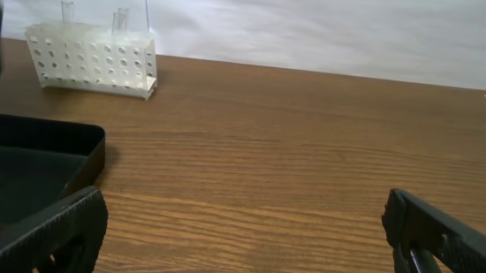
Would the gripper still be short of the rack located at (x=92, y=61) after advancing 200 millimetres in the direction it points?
Yes.
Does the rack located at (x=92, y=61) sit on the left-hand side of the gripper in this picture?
Yes.
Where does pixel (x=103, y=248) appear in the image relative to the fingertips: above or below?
Below.
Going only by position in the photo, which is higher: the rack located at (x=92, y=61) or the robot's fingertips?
The rack located at (x=92, y=61).
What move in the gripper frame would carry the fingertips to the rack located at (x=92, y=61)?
243 millimetres to the left / 63 millimetres down / 357 millimetres forward.
